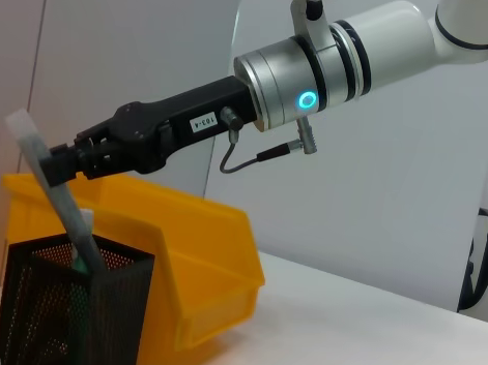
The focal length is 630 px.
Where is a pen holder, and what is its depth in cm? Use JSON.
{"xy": [69, 325], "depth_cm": 40.5}
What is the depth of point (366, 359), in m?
0.623
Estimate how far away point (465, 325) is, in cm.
78.3
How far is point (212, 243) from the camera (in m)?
0.621
